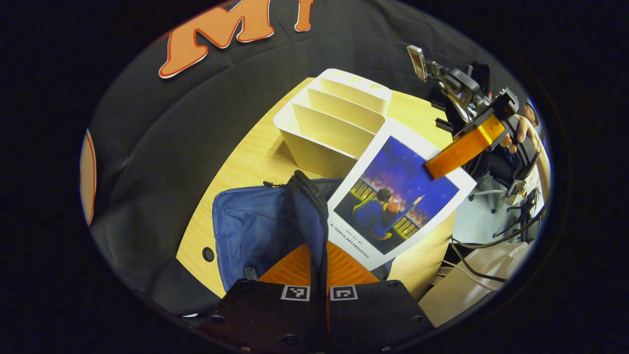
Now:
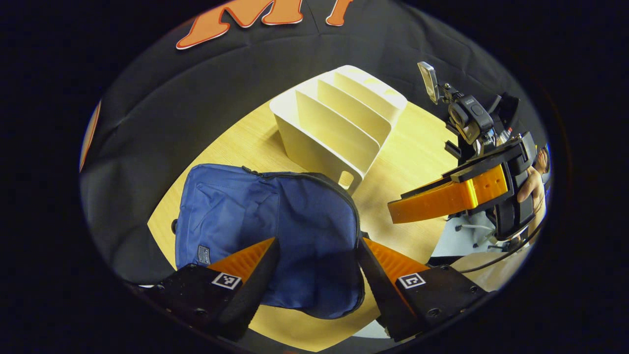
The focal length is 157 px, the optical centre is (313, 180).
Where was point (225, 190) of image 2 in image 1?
[254, 208]
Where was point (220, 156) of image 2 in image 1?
[233, 179]
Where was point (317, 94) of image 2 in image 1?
[310, 102]
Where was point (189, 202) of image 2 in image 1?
[222, 229]
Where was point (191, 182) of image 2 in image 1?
[218, 210]
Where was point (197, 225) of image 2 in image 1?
[237, 249]
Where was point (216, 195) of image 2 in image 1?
[247, 216]
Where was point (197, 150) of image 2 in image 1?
[208, 178]
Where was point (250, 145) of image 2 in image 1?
[258, 163]
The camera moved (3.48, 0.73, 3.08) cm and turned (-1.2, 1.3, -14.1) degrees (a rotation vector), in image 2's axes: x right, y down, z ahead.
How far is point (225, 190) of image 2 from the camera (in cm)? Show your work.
In image 1: (254, 208)
Lens distortion: too large to triangulate
Depth by eye ≈ 30.8 cm
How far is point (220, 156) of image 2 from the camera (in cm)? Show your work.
In image 1: (233, 179)
Lens distortion: too large to triangulate
Depth by eye ≈ 43.7 cm
